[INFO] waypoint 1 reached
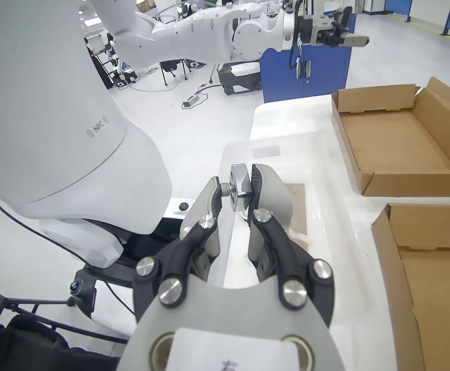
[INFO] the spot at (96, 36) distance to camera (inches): 138.2
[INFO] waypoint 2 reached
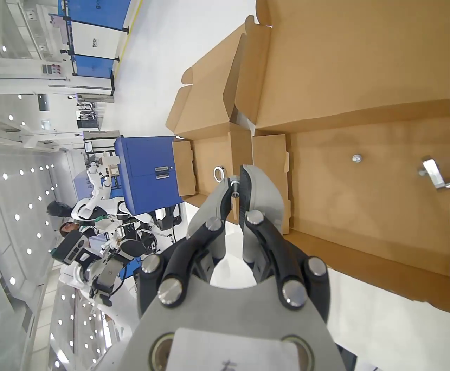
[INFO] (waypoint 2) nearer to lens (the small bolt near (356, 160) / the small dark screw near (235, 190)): small dark screw
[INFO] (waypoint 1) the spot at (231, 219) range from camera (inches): 13.9
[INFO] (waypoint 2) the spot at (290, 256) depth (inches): 2.7
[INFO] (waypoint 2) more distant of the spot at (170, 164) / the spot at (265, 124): spot at (170, 164)
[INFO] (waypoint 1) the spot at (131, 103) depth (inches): 128.3
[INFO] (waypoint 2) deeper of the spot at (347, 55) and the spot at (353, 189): spot at (353, 189)
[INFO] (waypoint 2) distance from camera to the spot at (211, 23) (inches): 58.1
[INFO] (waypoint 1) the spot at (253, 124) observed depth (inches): 21.9
